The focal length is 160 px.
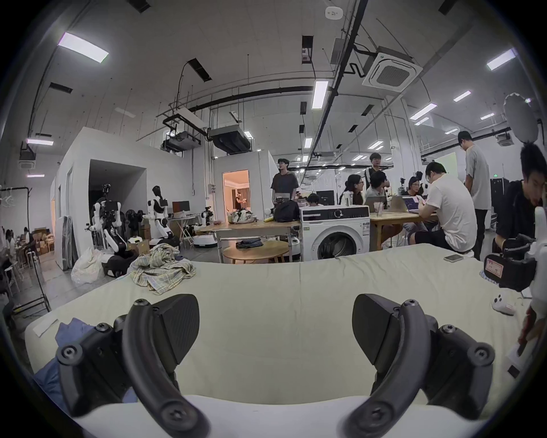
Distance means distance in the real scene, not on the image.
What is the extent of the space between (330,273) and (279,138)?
8283mm

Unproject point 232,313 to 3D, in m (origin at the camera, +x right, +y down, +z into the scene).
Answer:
(-0.128, 0.294, 0.443)

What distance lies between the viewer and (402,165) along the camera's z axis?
4.710 m

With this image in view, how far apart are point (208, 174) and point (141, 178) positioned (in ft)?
8.543

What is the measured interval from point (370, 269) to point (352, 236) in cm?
63.6

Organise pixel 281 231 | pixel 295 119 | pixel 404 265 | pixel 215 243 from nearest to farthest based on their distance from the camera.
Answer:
1. pixel 404 265
2. pixel 281 231
3. pixel 215 243
4. pixel 295 119

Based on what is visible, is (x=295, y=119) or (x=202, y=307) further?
(x=295, y=119)

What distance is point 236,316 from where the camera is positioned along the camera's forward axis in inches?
16.91

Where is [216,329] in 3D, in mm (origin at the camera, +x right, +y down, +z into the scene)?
(-158, 302, 363)

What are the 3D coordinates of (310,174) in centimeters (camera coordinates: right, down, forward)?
(185.7, -228.3, 791.0)

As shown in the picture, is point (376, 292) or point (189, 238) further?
point (189, 238)

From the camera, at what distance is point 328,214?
1.236 meters

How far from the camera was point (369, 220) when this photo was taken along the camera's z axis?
1204mm

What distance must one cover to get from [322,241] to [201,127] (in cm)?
469.3

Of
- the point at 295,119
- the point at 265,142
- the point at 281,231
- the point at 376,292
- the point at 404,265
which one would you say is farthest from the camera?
the point at 265,142

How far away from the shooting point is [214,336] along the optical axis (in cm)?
33.3

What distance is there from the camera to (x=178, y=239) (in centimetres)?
330.4

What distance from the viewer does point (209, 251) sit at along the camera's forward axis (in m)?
3.334

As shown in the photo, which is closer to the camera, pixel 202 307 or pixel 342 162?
pixel 202 307

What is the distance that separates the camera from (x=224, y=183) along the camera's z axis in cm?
630.4

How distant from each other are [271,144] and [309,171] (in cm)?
241.2

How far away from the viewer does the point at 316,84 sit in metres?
2.557

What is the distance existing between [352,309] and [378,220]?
1.016m
